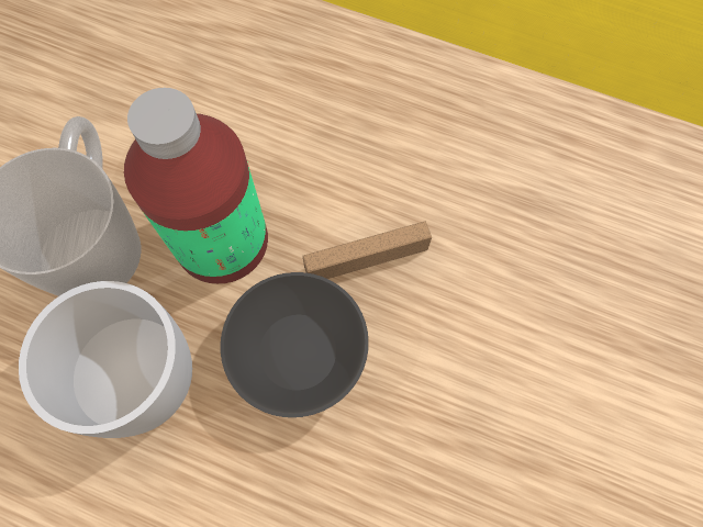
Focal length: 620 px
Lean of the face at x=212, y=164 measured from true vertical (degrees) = 32°
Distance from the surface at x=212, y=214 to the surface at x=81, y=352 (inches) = 6 inches
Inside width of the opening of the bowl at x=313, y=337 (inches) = 3 inches
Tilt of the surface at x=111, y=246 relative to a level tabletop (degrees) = 87°
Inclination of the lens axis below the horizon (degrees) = 69°
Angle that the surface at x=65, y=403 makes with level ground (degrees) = 85°
